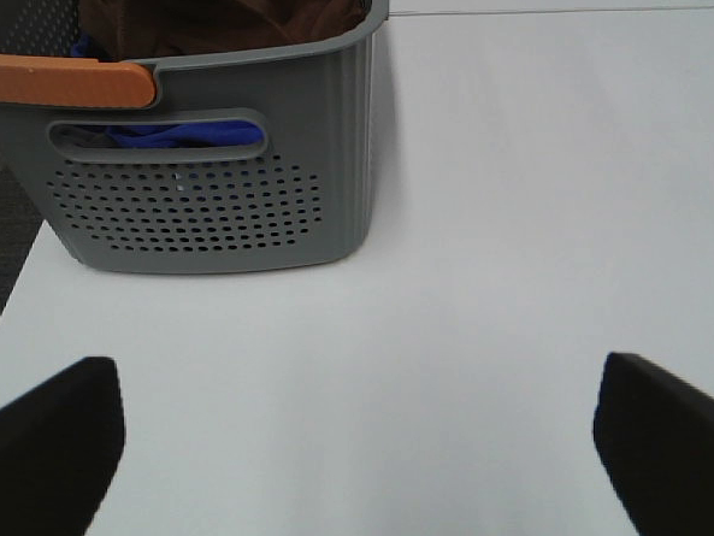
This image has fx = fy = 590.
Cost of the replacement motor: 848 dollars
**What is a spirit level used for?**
A spirit level is used to check whether a surface is perfectly horizontal or vertical.

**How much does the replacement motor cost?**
848 dollars

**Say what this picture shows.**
The picture shows a grey basket of brown and blue cloth on a white surface, with dark gripper fingers at the lower corners.

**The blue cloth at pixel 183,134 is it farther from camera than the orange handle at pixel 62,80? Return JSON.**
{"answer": true}

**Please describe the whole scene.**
A grey plastic basket with an orange handle stands on a plain white surface, holding brown and blue cloth. The rest of the surface is mostly empty. Two dark gripper fingers reach in from the lower left and lower right edges.

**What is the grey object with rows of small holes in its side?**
It is a plastic basket.

